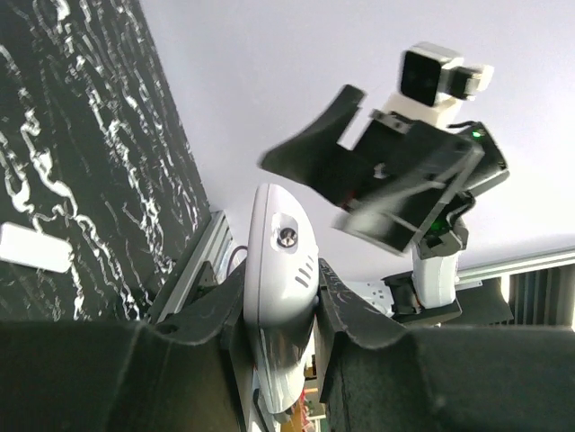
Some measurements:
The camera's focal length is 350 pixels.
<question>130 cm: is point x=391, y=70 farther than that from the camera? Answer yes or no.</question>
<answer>no</answer>
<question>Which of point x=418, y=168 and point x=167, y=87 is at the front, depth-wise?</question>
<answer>point x=418, y=168</answer>
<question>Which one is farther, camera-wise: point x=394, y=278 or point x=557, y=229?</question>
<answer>point x=557, y=229</answer>
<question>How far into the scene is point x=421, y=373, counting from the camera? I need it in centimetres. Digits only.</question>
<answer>3.1</answer>
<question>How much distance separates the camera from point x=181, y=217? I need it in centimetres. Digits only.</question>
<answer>58.7</answer>
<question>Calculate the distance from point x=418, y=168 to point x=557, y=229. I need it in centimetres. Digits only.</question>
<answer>82.3</answer>
